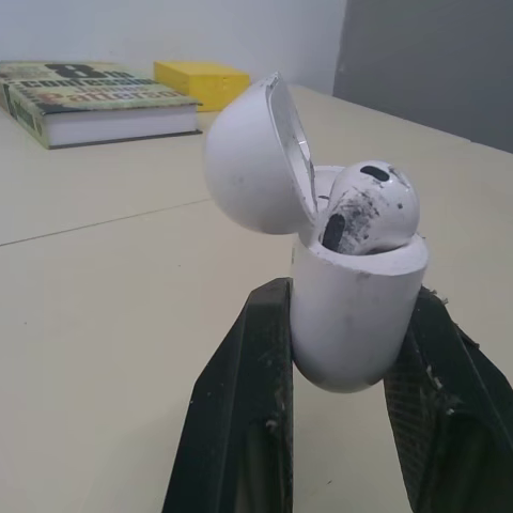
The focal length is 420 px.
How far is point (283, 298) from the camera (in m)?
0.07
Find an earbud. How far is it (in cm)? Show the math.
Pixel: (372, 211)
Edge pixels: (328, 201), (418, 217)
Apparent span = sqrt((418 - 328)^2 + (217 - 201)^2) = 91 px
Actual span: about 1.4 cm
Depth = focal length * actual span / apparent span = 420 * 1.4 / 91 = 6.5 cm
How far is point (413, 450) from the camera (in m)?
0.07
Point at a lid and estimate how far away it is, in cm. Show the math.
Pixel: (259, 165)
Edge pixels: (235, 99), (281, 233)
Apparent span = sqrt((281 - 235)^2 + (233 - 99)^2) = 142 px
Actual span: about 2.1 cm
Depth = focal length * actual span / apparent span = 420 * 2.1 / 142 = 6.2 cm
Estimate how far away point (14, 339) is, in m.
0.18
